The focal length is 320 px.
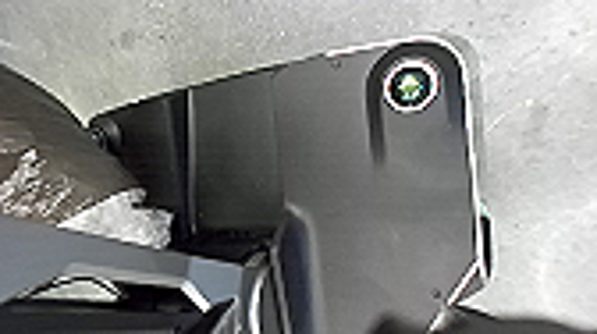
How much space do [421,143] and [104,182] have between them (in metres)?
0.379

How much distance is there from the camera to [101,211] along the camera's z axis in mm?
392

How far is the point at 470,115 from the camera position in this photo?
32.6 cm

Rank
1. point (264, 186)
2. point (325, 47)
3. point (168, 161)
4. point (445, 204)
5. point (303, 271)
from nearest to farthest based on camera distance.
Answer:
point (445, 204) → point (303, 271) → point (264, 186) → point (168, 161) → point (325, 47)

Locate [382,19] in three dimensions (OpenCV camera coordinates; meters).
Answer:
(0.157, -0.276, 0.599)

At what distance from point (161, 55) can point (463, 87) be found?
2.467 ft

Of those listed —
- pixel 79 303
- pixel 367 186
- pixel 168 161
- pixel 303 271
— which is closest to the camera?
pixel 79 303

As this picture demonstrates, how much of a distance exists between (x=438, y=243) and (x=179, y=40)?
748 millimetres

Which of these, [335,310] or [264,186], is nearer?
[335,310]

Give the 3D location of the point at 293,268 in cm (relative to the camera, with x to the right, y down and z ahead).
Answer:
(-0.6, 12.7, 40.2)

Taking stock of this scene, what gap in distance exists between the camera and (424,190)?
13.88 inches

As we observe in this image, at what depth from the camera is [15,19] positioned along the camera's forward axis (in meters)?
1.060

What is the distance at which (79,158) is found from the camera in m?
0.377

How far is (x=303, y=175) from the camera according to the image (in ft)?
1.341

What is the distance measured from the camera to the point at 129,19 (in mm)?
852

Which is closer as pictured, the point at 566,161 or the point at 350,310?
the point at 350,310

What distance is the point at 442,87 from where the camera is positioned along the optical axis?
33.4 centimetres

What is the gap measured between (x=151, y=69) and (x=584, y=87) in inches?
36.08

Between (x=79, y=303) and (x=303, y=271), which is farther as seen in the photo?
(x=303, y=271)

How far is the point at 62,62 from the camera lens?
1.002 meters

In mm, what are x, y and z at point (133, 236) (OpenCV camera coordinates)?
(-228, 96, 444)

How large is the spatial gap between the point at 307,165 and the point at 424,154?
13.9cm

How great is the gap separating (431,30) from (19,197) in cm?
63.3
